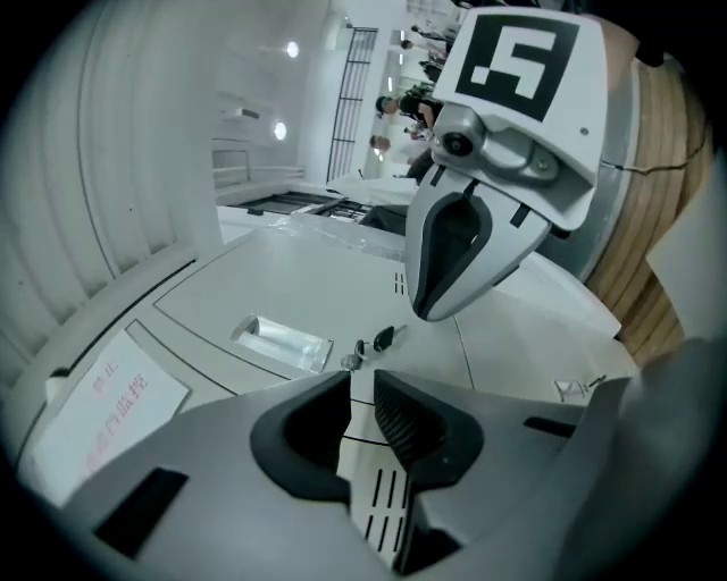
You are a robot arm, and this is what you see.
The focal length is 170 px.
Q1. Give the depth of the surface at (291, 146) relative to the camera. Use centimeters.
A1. About 437.9 centimeters.

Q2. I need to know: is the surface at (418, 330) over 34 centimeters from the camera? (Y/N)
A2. N.

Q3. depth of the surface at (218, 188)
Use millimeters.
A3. About 2621 millimeters.

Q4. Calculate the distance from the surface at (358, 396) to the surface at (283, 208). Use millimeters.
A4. About 4170 millimeters.

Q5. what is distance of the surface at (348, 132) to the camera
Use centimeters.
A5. About 427.7 centimeters.

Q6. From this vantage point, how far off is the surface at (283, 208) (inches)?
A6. About 136.2 inches.

